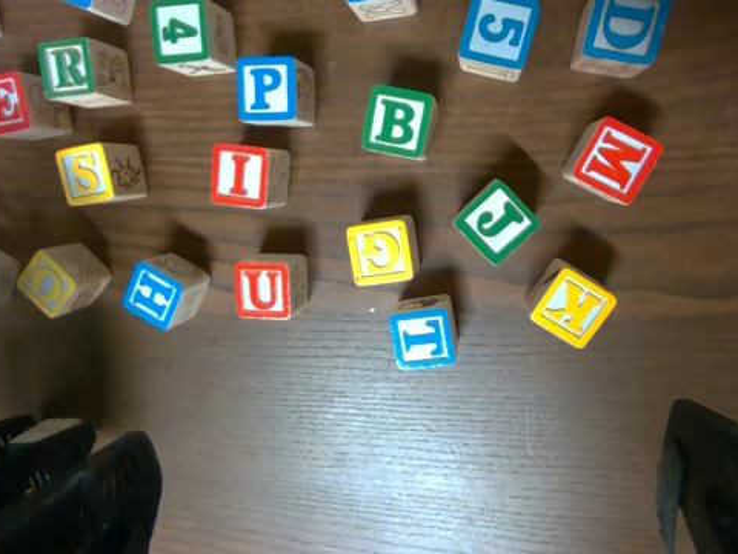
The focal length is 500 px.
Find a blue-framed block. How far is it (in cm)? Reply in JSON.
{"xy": [440, 359], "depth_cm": 25.3}
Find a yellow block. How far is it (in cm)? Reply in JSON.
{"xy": [574, 308], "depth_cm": 23.7}
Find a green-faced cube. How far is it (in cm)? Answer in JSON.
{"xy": [495, 222], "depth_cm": 23.6}
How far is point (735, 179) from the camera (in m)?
0.243
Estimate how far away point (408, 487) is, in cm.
30.5
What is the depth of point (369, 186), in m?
0.273
